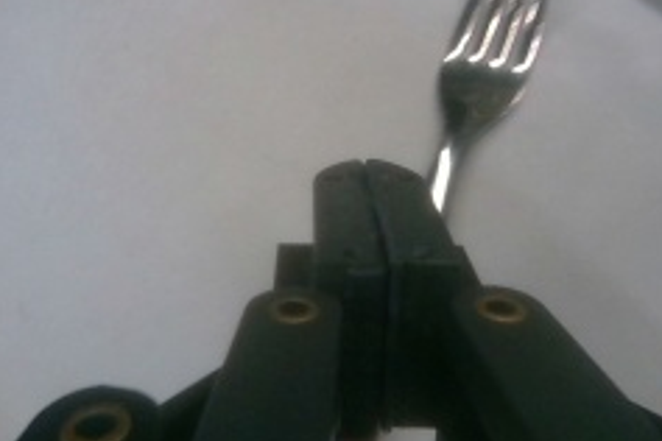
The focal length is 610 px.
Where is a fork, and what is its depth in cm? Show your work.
Position in the image: (490, 62)
Edges: (447, 49), (525, 78)
Apparent span = sqrt((525 - 447)^2 + (78 - 49)^2) = 83 px
Physical span: about 2.4 cm
Depth = focal length * physical span / apparent span = 610 * 2.4 / 83 = 17.6 cm
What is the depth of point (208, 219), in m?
0.171
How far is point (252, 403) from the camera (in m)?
0.055
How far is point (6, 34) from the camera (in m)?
0.216
